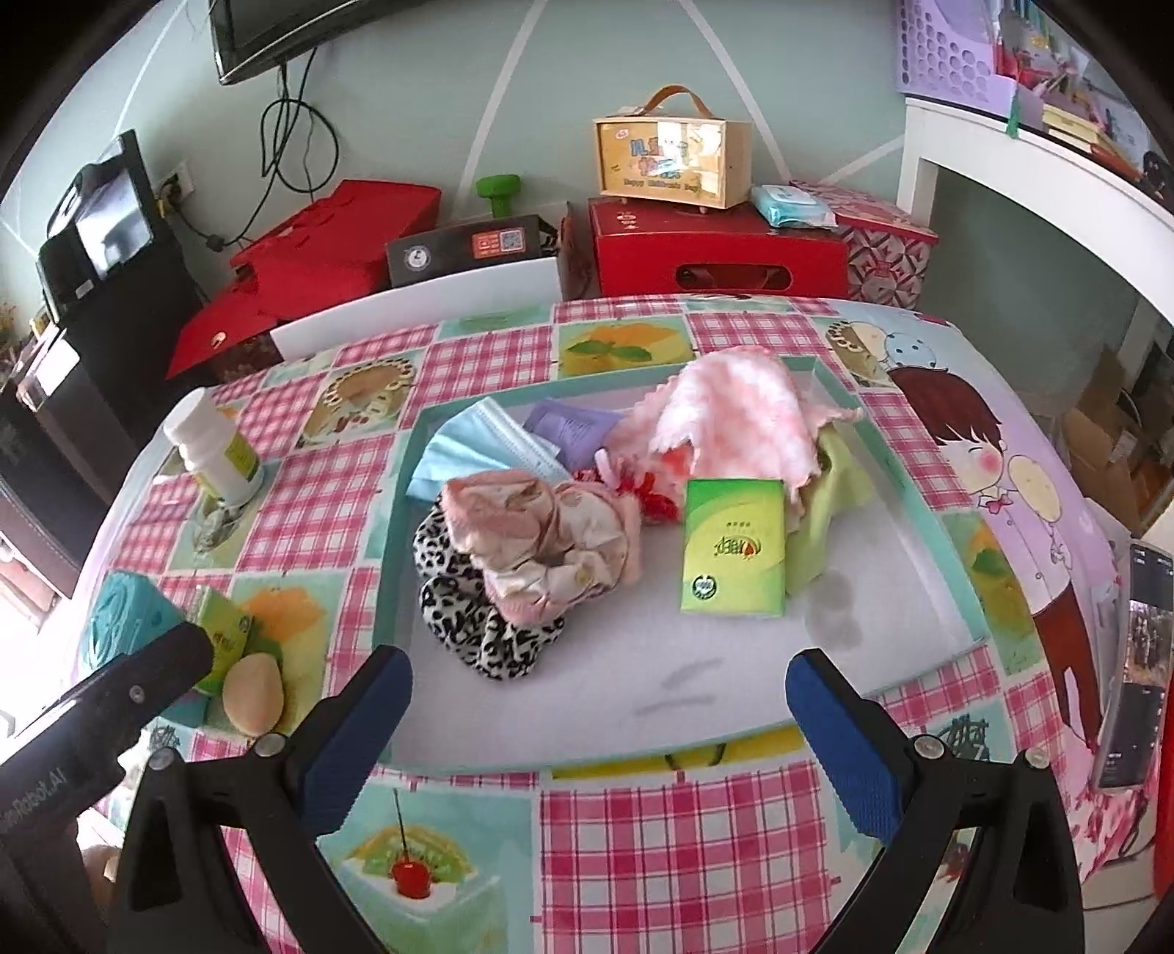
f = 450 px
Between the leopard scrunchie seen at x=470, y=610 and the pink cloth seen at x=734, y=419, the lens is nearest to the leopard scrunchie.
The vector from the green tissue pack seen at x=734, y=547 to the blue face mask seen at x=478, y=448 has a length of 15.2 cm.
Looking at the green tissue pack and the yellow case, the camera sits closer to the green tissue pack.
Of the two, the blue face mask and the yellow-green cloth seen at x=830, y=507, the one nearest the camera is the yellow-green cloth.
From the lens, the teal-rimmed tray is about 23.0 cm away.
